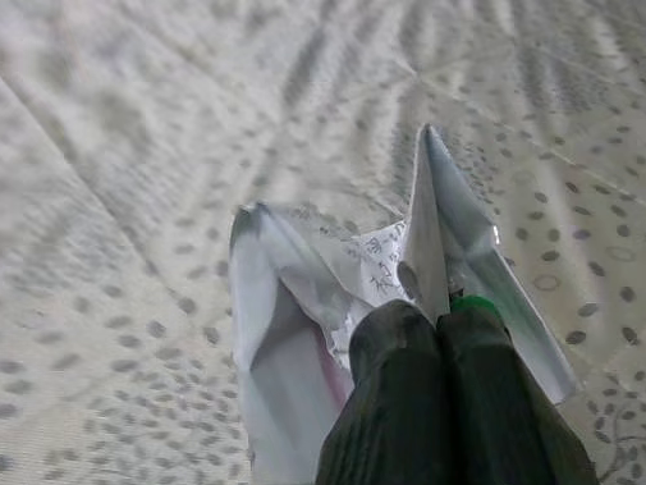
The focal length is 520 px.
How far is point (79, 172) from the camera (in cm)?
25.3
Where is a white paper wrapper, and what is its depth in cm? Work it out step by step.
Pixel: (305, 291)
Opposite edges: (234, 349), (503, 260)
Span in the image = sqrt((503 - 234)^2 + (349 - 260)^2) = 283 px
Real span: about 6.6 cm
Depth = focal length * real span / span in the image = 520 * 6.6 / 283 = 12.1 cm
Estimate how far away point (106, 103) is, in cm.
29.4
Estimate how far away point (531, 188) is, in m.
0.257
